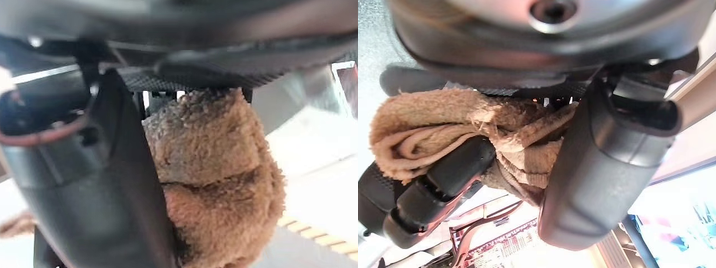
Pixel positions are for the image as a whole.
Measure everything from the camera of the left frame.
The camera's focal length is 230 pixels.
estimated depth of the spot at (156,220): 2.7in
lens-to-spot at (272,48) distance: 2.1in
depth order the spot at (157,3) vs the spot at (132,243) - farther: The spot at (132,243)
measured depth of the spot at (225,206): 2.8in
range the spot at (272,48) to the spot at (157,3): 1.0in
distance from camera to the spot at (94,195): 2.3in
